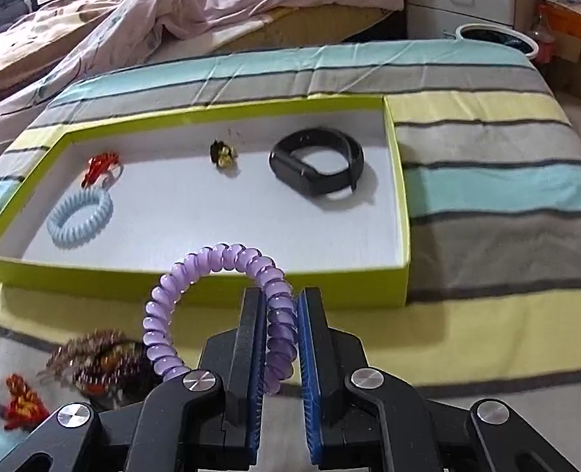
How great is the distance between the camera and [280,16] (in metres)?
0.931

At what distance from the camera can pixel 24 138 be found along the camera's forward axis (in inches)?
15.96

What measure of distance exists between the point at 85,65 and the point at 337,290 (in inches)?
28.43

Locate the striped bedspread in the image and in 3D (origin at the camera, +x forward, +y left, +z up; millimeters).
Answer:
(512, 232), at (210, -128, 0)

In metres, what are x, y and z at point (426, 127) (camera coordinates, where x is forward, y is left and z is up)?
(0.291, -0.105, 0.082)

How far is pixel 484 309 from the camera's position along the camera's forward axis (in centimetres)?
18.5

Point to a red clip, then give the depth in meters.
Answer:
(101, 166), 0.302 meters

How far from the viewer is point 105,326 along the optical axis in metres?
0.214

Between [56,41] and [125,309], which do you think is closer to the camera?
[125,309]

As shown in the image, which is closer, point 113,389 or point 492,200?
point 113,389

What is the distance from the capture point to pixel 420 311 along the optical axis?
0.193m

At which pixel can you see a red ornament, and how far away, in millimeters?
(24, 400), 174 millimeters

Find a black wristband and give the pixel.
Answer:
(315,162)

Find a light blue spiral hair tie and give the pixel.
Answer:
(81, 216)

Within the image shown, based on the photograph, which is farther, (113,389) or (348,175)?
(348,175)

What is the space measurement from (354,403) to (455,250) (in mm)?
159

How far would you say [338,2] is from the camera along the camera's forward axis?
3.268 ft

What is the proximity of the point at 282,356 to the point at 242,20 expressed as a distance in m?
0.976

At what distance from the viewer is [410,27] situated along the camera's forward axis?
1.219 metres

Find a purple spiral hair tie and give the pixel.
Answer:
(215, 268)

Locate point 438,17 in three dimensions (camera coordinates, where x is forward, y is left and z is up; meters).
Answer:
(1.117, -0.487, 0.695)

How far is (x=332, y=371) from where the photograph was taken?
0.079 meters

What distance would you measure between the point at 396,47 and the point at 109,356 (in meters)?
0.384
